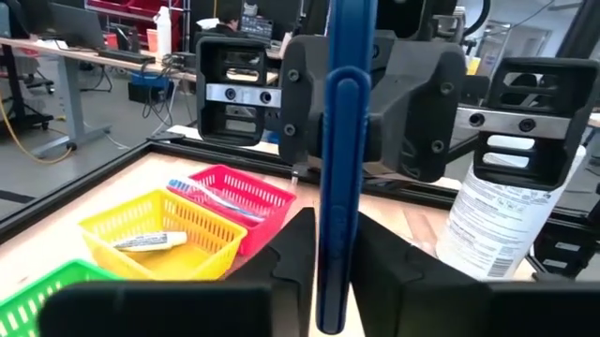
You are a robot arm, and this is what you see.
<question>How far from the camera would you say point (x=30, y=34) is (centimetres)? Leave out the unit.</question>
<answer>194</answer>
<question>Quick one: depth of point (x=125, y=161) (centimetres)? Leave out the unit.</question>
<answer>56</answer>
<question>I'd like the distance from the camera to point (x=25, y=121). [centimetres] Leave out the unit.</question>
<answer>240</answer>
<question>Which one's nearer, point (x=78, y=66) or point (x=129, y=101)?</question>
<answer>point (x=78, y=66)</answer>
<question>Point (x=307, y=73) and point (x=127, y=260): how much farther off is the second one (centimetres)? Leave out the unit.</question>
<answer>15</answer>
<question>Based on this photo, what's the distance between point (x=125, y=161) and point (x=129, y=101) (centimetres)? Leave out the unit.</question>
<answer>368</answer>
